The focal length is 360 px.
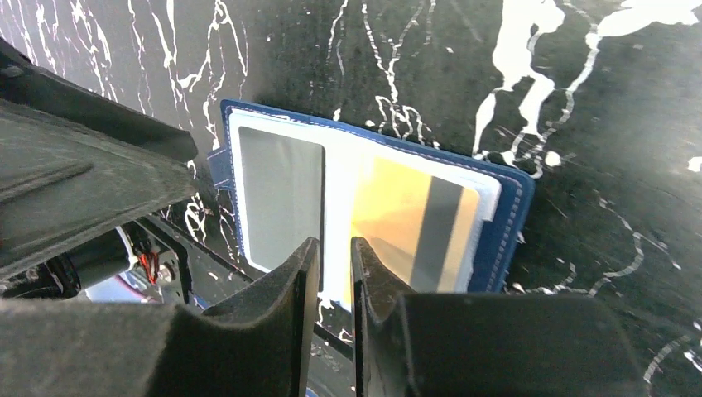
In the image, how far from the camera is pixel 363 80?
15.0 cm

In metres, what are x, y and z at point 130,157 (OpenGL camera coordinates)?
(-0.080, 0.016, -0.129)

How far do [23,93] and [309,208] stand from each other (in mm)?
137

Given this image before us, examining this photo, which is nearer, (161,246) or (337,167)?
(337,167)

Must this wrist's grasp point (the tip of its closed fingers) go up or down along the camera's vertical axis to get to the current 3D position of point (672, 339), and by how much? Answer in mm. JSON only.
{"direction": "down", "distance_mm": 27}

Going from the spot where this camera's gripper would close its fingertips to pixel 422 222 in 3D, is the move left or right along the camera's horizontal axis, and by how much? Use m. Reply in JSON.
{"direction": "right", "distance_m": 0.036}

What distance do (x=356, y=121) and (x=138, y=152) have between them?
0.285 ft

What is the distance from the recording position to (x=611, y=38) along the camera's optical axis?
99 mm

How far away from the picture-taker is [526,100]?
117 millimetres

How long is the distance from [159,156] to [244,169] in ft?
0.202

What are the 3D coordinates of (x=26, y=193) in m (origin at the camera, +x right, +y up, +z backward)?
(-0.108, 0.003, -0.118)

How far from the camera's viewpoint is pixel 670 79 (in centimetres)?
9.5

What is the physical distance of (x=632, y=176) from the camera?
0.350 ft

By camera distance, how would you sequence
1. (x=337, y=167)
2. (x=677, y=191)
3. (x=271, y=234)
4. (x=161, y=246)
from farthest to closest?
(x=161, y=246) > (x=271, y=234) > (x=337, y=167) > (x=677, y=191)

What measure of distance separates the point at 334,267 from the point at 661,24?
0.501ft

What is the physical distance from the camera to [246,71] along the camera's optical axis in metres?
0.189

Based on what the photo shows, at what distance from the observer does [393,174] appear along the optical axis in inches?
5.73

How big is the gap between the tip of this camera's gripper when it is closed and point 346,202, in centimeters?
2.5

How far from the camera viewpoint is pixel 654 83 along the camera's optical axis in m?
0.097

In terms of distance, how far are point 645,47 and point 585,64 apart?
0.014 meters

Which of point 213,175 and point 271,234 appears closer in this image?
point 271,234

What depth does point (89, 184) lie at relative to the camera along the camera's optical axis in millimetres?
125

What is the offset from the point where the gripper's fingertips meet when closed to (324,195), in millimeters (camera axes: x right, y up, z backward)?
(-5, 21, -23)

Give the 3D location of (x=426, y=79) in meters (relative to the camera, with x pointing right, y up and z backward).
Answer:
(0.028, 0.046, -0.134)

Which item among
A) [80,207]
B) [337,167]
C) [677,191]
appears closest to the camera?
[677,191]

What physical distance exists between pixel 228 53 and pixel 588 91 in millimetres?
169
